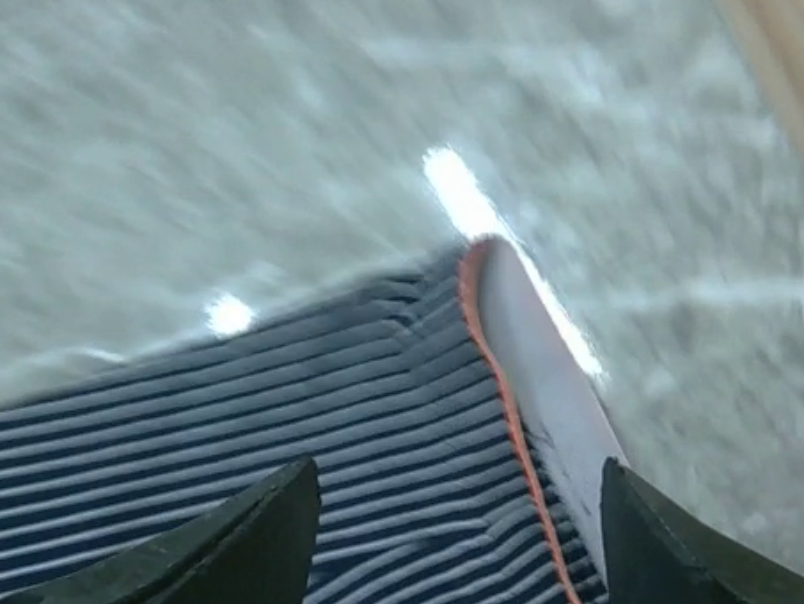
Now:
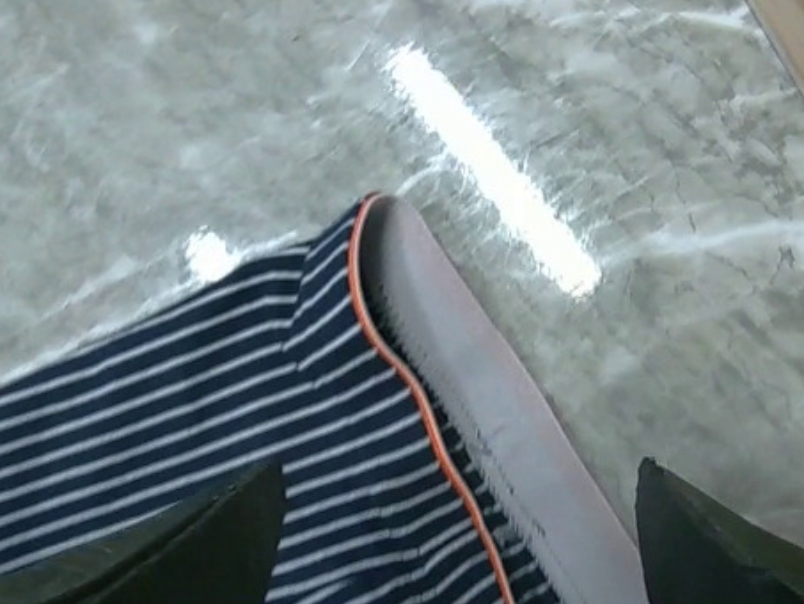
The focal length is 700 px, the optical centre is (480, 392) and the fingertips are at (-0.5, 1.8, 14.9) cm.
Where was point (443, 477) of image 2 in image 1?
[512, 456]
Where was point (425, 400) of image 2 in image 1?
[508, 394]
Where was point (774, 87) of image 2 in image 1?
[791, 180]
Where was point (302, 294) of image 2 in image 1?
[414, 302]
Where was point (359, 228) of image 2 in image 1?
[469, 258]
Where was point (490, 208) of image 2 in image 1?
[569, 253]
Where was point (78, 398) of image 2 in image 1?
[211, 368]
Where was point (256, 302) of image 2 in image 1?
[373, 305]
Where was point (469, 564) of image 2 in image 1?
[526, 531]
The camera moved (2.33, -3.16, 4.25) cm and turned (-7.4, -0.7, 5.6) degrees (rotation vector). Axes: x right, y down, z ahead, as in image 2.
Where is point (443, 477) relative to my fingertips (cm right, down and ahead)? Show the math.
Same point in image 1: (512, 456)
Lens distortion: small
Corrected for the turn = (512, 456) rotated by (7.4, 0.7, -5.6) degrees = (522, 362)
Disparity in y = 362 - 477 = -115 px
Pixels from centre = 362 - 392 = -30 px
Depth = (focal length × move down - pixels from centre × move ahead) / disparity = (700 × (-3.16) - (-30) × 4.25) / (-115) = (-2212 - (-127.5)) / (-115) = -2084.5 / (-115) = 18.1 cm
Right of the camera = (x - centre x) × depth / focal length = (443 - 480) × 18.1 / 700 = -1.0 cm
Down from the camera = (y - centre y) × depth / focal length = (477 - 392) × 18.1 / 700 = 2.2 cm
Offset = (right, down, depth) - fingertips = (-1.0, 2.2, 18.1) - (-0.5, 1.8, 14.9) = (-0.5, 0.4, 3.2) cm
Is that point where the fingertips would close? no
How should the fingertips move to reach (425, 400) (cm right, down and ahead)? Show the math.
Same point in image 1: (508, 394)
Lens distortion: small
Corrected for the turn = (508, 394) rotated by (7.4, 0.7, -5.6) degrees = (512, 300)
Disparity in y = 300 - 400 = -100 px
Pixels from centre = 300 - 392 = -92 px
Depth = (focal length × move down - pixels from centre × move ahead) / disparity = (700 × (-3.16) - (-92) × 4.25) / (-100) = (-2212 - (-391)) / (-100) = -1821 / (-100) = 18.2 cm
Right of the camera = (x - centre x) × depth / focal length = (425 - 480) × 18.2 / 700 = -1.4 cm
Down from the camera = (y - centre y) × depth / focal length = (400 - 392) × 18.2 / 700 = 0.2 cm
Offset = (right, down, depth) - fingertips = (-1.4, 0.2, 18.2) - (-0.5, 1.8, 14.9) = (-0.9, -1.6, 3.3) cm
Is that point where the fingertips would close? no
